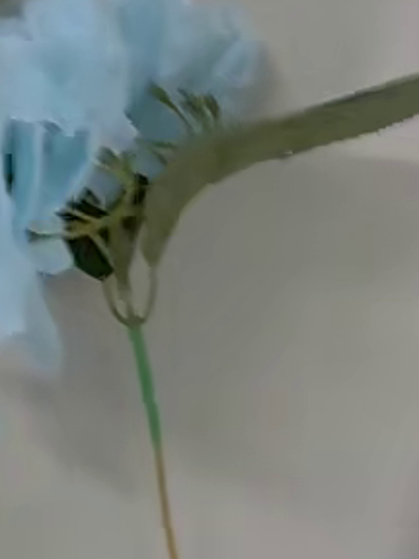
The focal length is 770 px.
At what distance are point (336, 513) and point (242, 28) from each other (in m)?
0.18

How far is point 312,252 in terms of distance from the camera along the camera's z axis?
276 mm

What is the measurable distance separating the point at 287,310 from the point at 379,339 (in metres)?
0.03

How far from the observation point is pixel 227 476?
287 mm

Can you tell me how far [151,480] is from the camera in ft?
0.96

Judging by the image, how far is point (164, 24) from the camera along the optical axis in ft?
0.79

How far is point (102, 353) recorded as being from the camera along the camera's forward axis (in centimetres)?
29.3

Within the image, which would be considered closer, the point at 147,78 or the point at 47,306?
the point at 147,78

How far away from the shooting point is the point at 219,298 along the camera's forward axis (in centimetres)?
28.3

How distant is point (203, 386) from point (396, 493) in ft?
0.26

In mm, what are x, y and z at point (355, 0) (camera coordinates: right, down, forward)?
(50, -96, 268)

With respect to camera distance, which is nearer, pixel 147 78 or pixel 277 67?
pixel 147 78

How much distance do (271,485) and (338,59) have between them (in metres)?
0.15

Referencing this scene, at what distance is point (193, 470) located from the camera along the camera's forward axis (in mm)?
290

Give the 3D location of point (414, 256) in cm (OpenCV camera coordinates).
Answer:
(7.0, -0.8, 27.0)

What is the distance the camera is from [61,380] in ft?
0.97

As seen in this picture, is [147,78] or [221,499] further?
[221,499]

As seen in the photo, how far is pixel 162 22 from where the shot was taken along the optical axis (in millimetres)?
241

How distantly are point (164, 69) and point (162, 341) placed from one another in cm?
10.0

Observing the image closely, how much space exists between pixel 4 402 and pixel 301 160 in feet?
0.49

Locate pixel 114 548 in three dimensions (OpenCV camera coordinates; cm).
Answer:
(-3.7, 10.5, 29.7)
